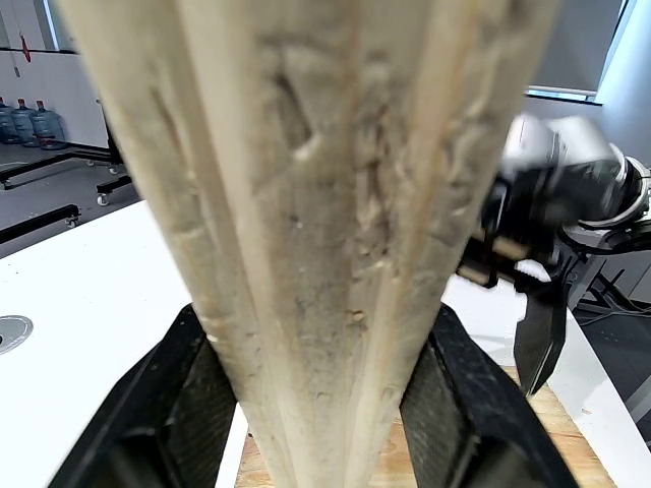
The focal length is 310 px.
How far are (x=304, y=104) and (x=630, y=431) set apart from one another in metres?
0.410

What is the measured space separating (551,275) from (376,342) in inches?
7.43

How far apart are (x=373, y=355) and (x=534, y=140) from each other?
251 mm

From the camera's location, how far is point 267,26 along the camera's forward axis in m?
0.031

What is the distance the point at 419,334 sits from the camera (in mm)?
60

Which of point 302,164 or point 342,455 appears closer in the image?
point 302,164

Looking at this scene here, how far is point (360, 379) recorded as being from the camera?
0.215 ft

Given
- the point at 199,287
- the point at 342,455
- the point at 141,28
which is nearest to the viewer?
the point at 141,28

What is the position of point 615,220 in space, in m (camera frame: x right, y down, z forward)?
(0.236, -0.037, 0.250)

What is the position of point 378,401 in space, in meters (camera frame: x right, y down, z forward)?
(0.013, 0.032, 0.073)

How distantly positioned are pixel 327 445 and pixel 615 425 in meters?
0.348

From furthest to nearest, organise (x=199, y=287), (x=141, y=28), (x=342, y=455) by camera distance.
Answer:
(x=342, y=455)
(x=199, y=287)
(x=141, y=28)

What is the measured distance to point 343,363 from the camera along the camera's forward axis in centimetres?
6.2

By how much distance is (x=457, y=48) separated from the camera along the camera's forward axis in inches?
1.33

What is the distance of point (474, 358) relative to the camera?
2.39 inches

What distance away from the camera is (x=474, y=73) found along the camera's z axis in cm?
3.5

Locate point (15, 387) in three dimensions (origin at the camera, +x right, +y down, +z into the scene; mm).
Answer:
(-251, 99, 246)

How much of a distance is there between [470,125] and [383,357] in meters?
0.044

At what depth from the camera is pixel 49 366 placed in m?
0.267

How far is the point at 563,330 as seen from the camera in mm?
182

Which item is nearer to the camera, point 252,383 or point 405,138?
point 405,138

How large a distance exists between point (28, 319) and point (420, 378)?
0.395m
